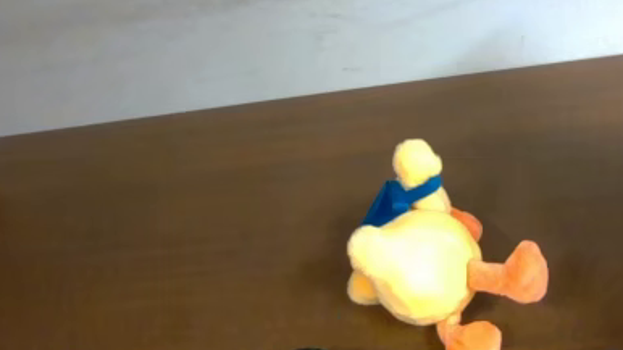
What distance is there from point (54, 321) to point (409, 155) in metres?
0.28

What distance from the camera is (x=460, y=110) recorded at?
20.96 inches

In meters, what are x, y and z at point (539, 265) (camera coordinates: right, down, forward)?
(0.118, 0.047, 0.261)

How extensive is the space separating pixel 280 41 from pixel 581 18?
0.33 m

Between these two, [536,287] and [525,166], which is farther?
[525,166]

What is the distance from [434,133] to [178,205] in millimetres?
249

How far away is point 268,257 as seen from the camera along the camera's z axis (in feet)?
1.29

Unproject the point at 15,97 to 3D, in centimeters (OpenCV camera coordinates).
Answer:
(-37.0, -9.6, 68.1)

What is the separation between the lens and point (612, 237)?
33.7 cm

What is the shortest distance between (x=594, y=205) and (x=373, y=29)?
316 mm

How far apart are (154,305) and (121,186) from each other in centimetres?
19.5

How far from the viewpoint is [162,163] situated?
556 mm

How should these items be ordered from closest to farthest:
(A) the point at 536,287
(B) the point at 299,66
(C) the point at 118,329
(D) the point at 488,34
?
(A) the point at 536,287
(C) the point at 118,329
(D) the point at 488,34
(B) the point at 299,66

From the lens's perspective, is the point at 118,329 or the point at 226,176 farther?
the point at 226,176

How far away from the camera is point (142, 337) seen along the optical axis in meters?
0.35

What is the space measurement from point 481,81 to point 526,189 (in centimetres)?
21.4

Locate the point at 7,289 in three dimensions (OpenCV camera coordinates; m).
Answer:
(-0.239, 0.091, 0.421)

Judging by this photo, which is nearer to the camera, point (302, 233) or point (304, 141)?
point (302, 233)

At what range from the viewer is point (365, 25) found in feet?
1.92

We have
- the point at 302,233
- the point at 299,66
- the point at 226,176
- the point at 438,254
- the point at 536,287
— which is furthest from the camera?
the point at 299,66

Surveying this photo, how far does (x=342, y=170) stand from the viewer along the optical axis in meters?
0.48

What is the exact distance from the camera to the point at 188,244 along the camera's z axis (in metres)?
0.43

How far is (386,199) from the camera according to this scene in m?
0.33
